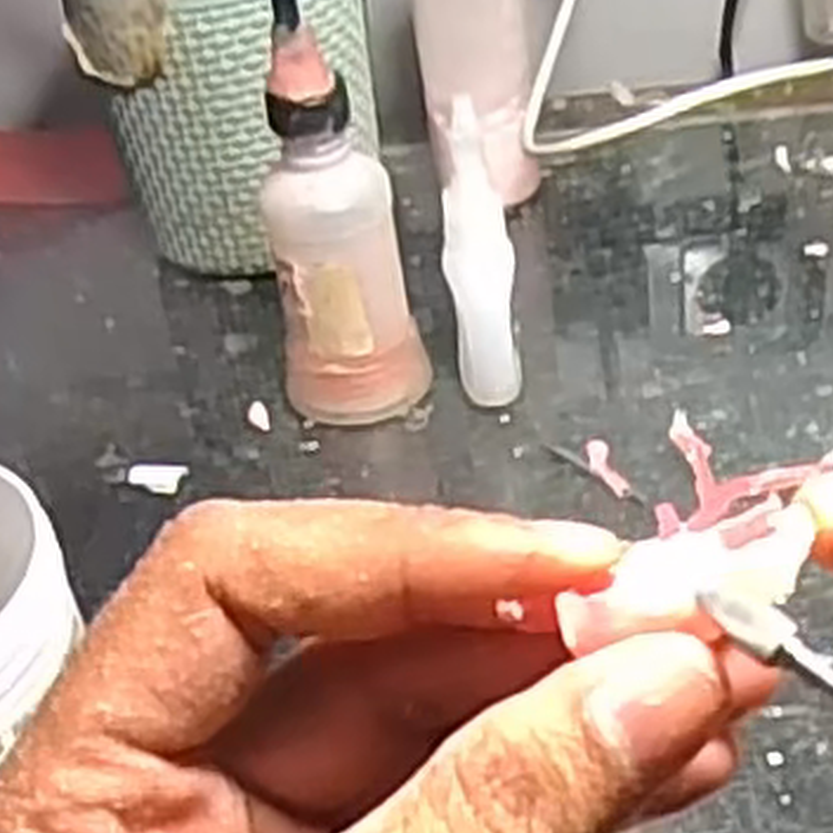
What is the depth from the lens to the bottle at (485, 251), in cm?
41.1
